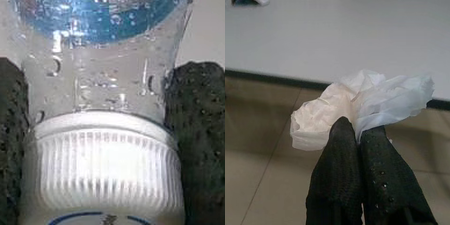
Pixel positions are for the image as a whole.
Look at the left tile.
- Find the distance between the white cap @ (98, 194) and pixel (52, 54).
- About 3.3 cm
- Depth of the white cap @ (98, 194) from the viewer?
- About 7.7 cm
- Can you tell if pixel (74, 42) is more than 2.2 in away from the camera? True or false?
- True
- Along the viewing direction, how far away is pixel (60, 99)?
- About 9.2 cm
